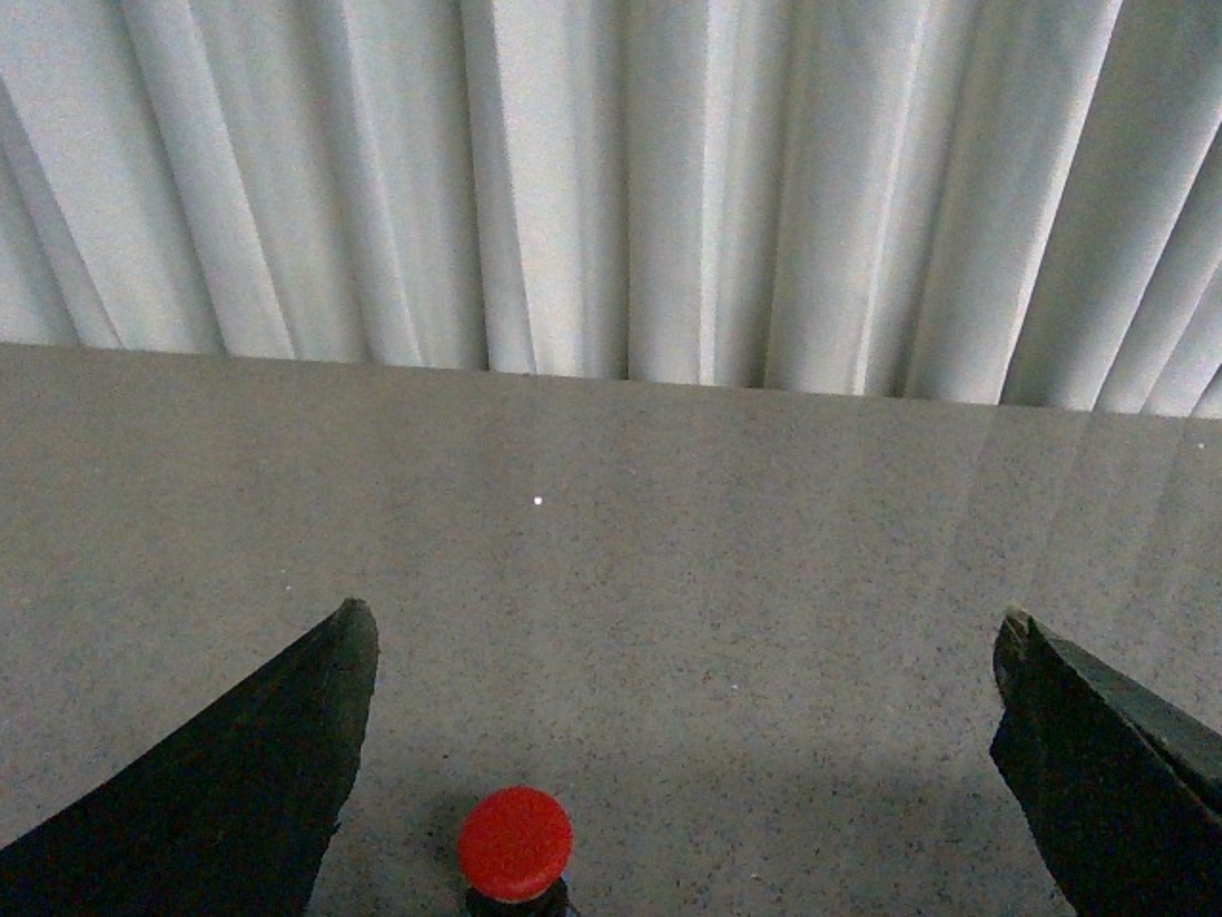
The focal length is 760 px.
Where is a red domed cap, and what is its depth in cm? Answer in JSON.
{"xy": [512, 839], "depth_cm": 25.2}
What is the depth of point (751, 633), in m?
0.437
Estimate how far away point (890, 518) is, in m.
0.537
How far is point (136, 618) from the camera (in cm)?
45.3
